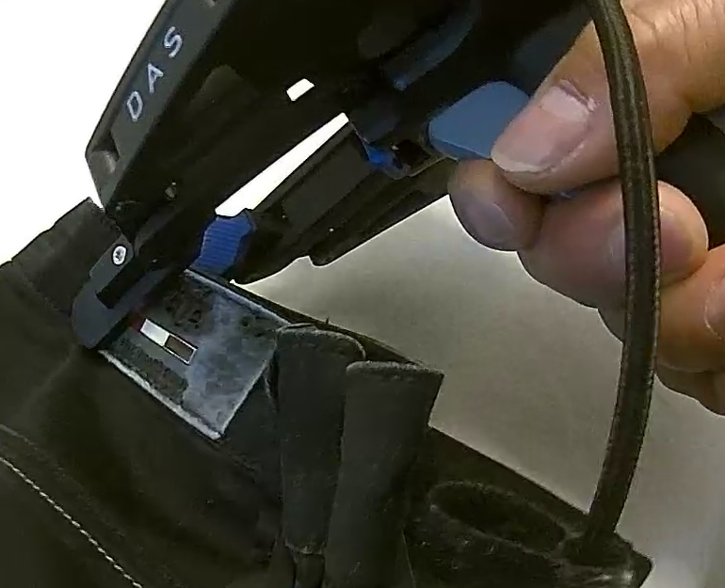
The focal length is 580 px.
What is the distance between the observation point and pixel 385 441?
85 mm

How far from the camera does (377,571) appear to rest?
0.084m

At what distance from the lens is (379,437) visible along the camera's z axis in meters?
0.085

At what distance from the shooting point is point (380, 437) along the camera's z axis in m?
0.085

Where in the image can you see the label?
(193,354)

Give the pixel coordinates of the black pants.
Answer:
(0, 528)
